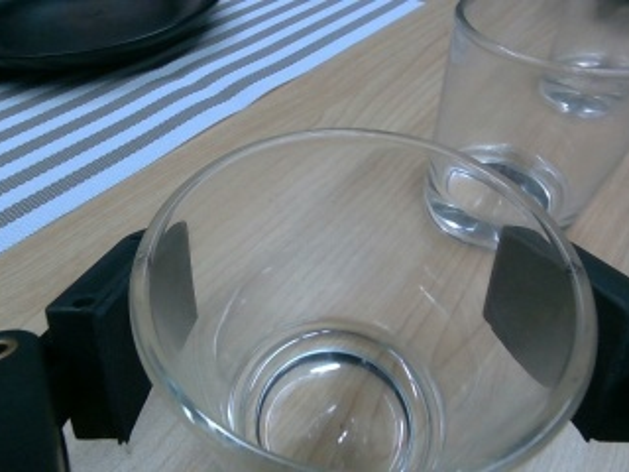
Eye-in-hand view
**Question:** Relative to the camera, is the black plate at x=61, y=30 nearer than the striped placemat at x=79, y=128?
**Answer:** Nope.

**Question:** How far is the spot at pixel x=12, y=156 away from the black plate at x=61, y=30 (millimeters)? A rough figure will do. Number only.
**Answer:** 154

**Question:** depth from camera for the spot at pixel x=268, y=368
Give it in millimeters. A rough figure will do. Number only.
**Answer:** 131

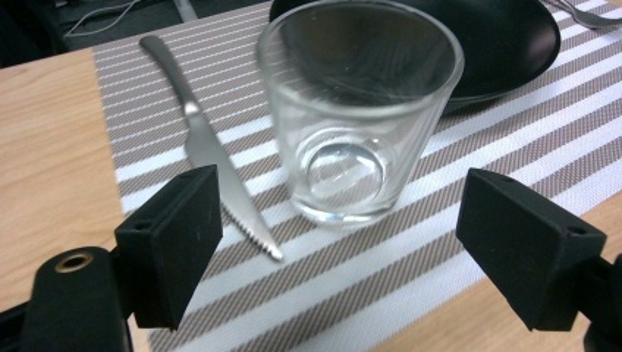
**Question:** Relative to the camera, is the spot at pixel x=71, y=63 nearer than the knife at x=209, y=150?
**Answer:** Nope.

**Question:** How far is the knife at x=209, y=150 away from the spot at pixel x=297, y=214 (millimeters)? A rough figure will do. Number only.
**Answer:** 71

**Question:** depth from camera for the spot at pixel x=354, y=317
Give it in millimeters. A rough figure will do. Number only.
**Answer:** 140

